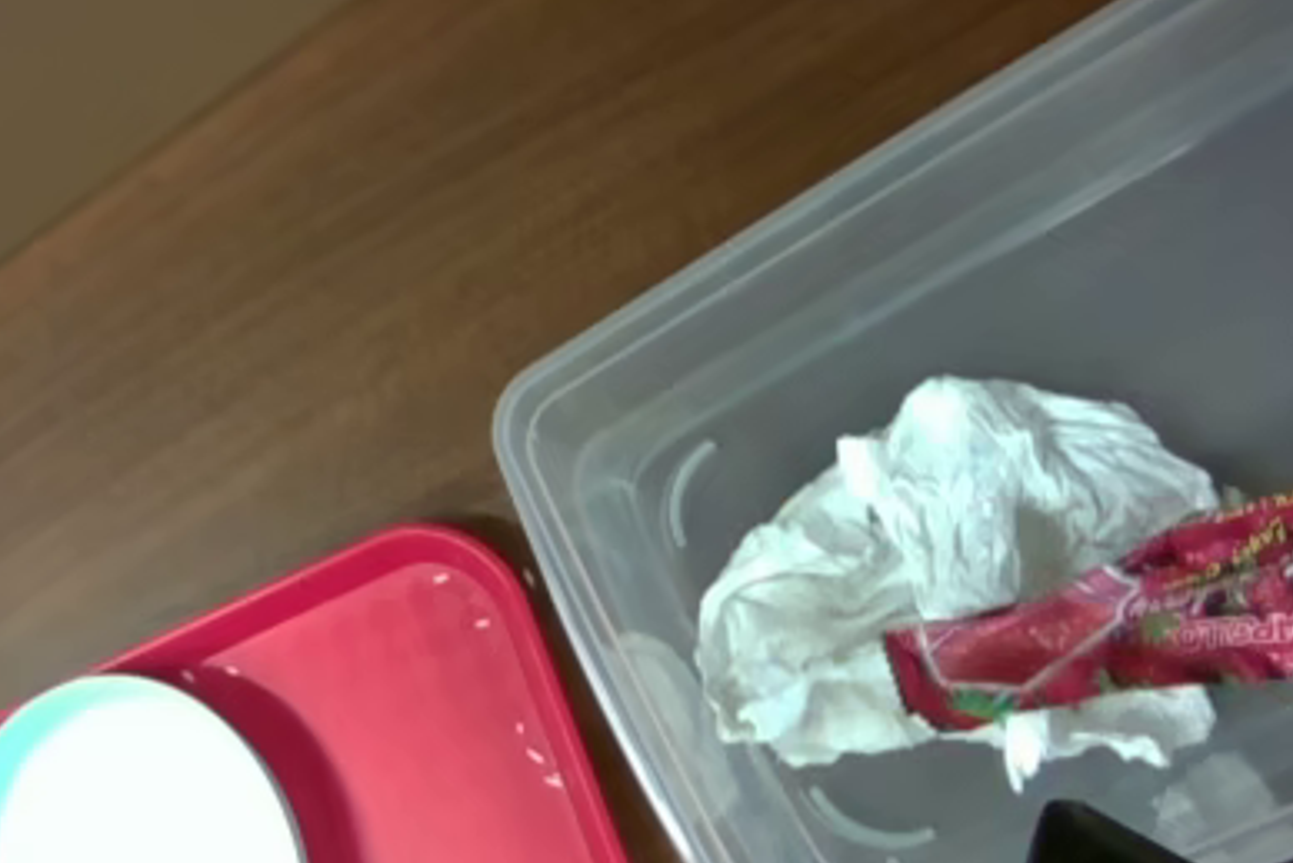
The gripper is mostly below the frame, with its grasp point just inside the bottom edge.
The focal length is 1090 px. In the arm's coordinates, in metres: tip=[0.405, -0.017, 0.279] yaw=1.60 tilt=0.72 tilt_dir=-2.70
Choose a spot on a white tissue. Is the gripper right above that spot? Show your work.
White tissue: at (1014, 484)
Where the gripper would land: (792, 738)
Offset right in the picture: about 0.069 m
Offset up in the picture: about 0.074 m
Picture right, in the arm's axes = (cos(yaw), sin(yaw)) = (cos(1.60), sin(1.60)) = (-0.029, 1.000)
Picture up, in the arm's axes = (-sin(yaw), cos(yaw)) = (-1.000, -0.029)
Move = offset right * picture right + offset up * picture up = 0.069 * (-0.029, 1.000) + 0.074 * (-1.000, -0.029) = (-0.076, 0.067) m
New position = tip + move = (0.405, -0.017) + (-0.076, 0.067) = (0.329, 0.050) m
Distance to move = sqrt((-0.076)^2 + 0.067^2) = 0.101 m
Lined up (within 0.02 m)? 0.101 >= 0.02, so no
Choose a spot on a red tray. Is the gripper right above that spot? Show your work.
Red tray: at (368, 668)
Where the gripper would land: (792, 738)
Offset right in the picture: about -0.160 m
Offset up in the picture: about 0.024 m
Picture right, in the arm's axes = (cos(yaw), sin(yaw)) = (cos(1.60), sin(1.60)) = (-0.029, 1.000)
Picture up, in the arm's axes = (-sin(yaw), cos(yaw)) = (-1.000, -0.029)
Move = offset right * picture right + offset up * picture up = -0.160 * (-0.029, 1.000) + 0.024 * (-1.000, -0.029) = (-0.019, -0.161) m
New position = tip + move = (0.405, -0.017) + (-0.019, -0.161) = (0.386, -0.178) m
Distance to move = sqrt((-0.019)^2 + (-0.161)^2) = 0.162 m
Lined up (within 0.02 m)? 0.162 >= 0.02, so no
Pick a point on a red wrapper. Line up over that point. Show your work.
Red wrapper: at (1234, 604)
Where the gripper would land: (792, 738)
Offset right in the picture: about 0.121 m
Offset up in the picture: about 0.037 m
Picture right, in the arm's axes = (cos(yaw), sin(yaw)) = (cos(1.60), sin(1.60)) = (-0.029, 1.000)
Picture up, in the arm's axes = (-sin(yaw), cos(yaw)) = (-1.000, -0.029)
Move = offset right * picture right + offset up * picture up = 0.121 * (-0.029, 1.000) + 0.037 * (-1.000, -0.029) = (-0.041, 0.120) m
New position = tip + move = (0.405, -0.017) + (-0.041, 0.120) = (0.364, 0.103) m
Distance to move = sqrt((-0.041)^2 + 0.120^2) = 0.127 m
Lined up to begin with (within 0.02 m)? 0.127 >= 0.02, so no
